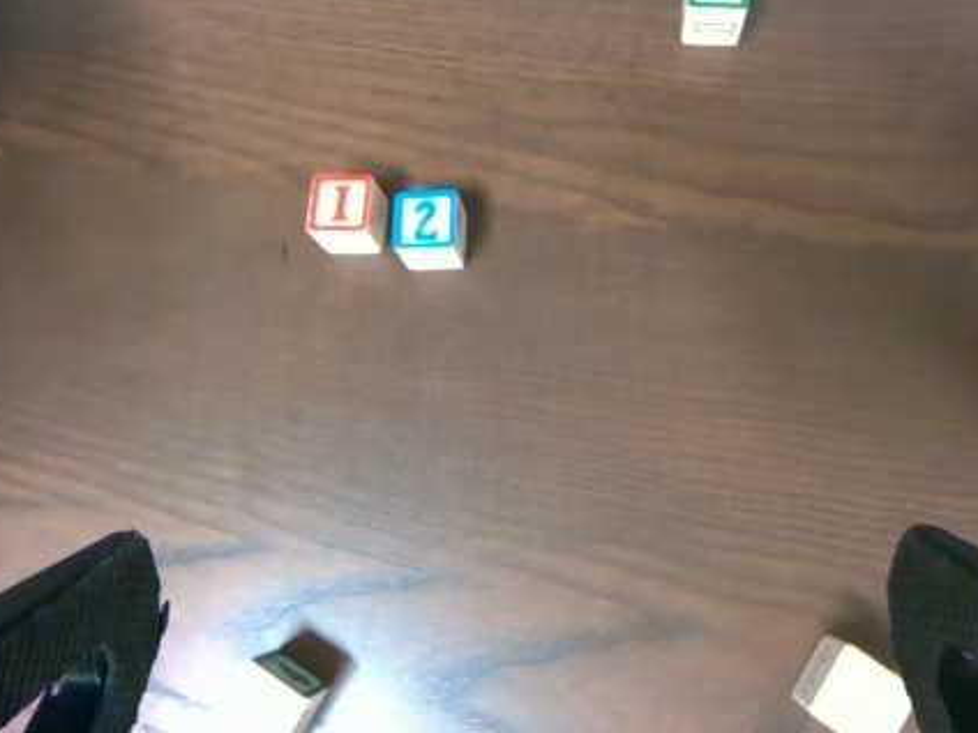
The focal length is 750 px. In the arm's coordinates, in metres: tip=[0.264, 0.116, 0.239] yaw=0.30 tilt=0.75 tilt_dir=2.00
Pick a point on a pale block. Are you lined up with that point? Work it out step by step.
Pale block: pixel (430, 222)
Where the gripper would land if it went straight down: (580, 566)
Error right in the picture ≈ -0.066 m
Error up in the picture ≈ 0.153 m
Picture right, in the arm's axes = (cos(yaw), sin(yaw)) = (cos(0.30), sin(0.30)) = (0.955, 0.296)
Picture up, in the arm's axes = (-sin(yaw), cos(yaw)) = (-0.296, 0.955)
Move = error right × picture right + error up × picture up = -0.066 × (0.955, 0.296) + 0.153 × (-0.296, 0.955) = (-0.108, 0.127) m
Target = tip + move = (0.264, 0.116) + (-0.108, 0.127) = (0.156, 0.243) m
Length of the move = √((-0.108)² + 0.127²) = 0.167 m
Lined up (within 0.02 m)? 0.167 ≥ 0.02, so no
